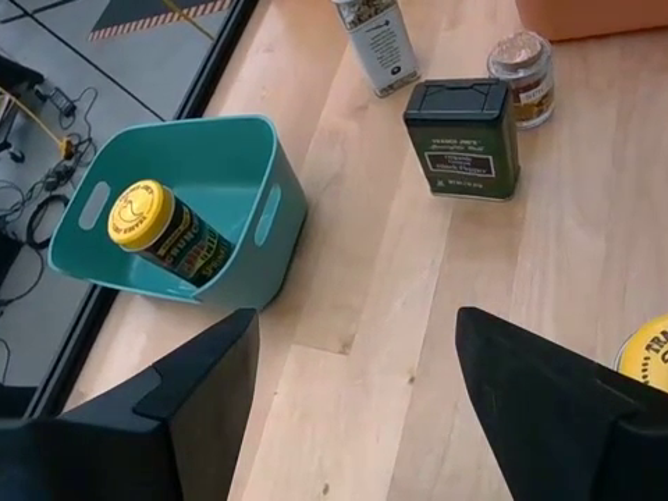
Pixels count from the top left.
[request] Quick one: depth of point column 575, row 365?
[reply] Somewhere near 3.0 inches.
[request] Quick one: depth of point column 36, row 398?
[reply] Somewhere near 15.1 inches.
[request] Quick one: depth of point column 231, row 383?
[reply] Somewhere near 3.2 inches.
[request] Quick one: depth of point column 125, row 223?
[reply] Somewhere near 11.3 inches.
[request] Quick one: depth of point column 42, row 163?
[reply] Somewhere near 94.9 inches.
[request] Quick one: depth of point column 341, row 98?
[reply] Somewhere near 16.7 inches.
